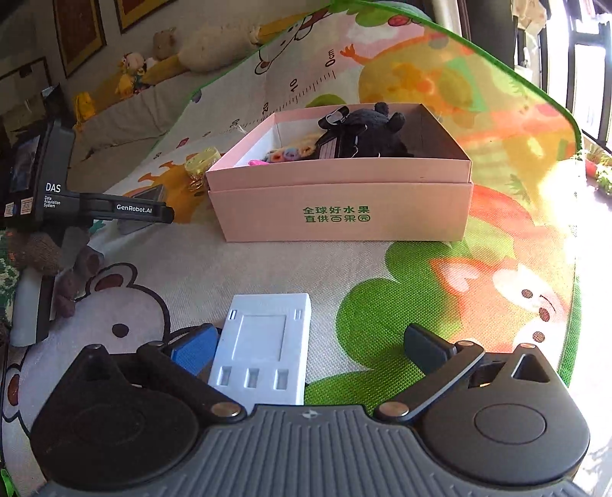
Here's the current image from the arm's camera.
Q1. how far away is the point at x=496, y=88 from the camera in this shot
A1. Estimated at 0.292m.

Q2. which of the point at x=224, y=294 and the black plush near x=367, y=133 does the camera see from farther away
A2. That's the black plush near x=367, y=133.

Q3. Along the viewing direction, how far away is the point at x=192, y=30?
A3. I'd estimate 1.094m.

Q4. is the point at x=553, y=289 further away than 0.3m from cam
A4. no

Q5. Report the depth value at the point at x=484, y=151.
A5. Its depth is about 0.295m.

